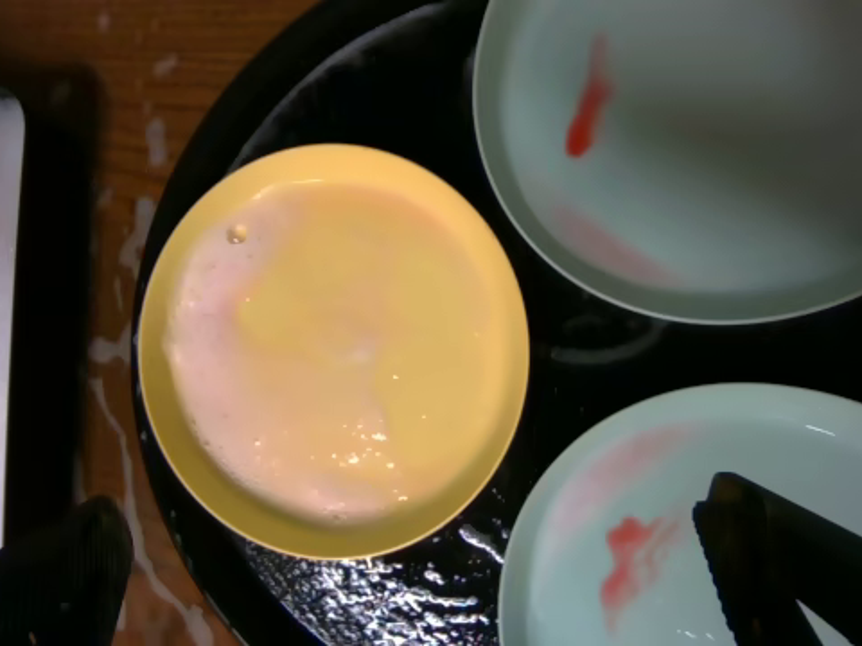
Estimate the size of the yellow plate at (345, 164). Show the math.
Physical size ~ 18.3 cm
Opposite edges: (334, 146), (334, 557)
Apparent size = 557 - 146 = 411 px
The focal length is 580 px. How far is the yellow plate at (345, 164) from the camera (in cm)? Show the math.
Depth = focal length * physical size / apparent size = 580 * 18.3 / 411 = 25.8 cm
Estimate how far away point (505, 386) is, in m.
0.247
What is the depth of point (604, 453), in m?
0.231
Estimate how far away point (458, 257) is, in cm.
25.6
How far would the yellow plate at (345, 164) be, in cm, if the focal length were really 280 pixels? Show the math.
Depth = focal length * physical size / apparent size = 280 * 18.3 / 411 = 12.5 cm
